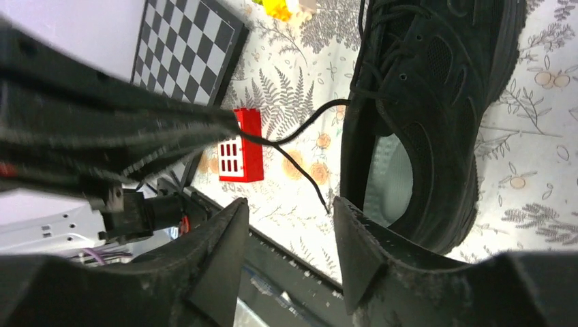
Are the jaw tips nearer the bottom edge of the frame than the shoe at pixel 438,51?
yes

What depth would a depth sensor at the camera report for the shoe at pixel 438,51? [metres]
0.18 metres

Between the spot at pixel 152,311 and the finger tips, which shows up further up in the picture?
the finger tips

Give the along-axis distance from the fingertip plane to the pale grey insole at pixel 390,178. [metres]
0.06 metres

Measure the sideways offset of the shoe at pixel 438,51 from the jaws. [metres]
0.09 metres to the right

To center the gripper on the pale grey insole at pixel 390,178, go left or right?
right

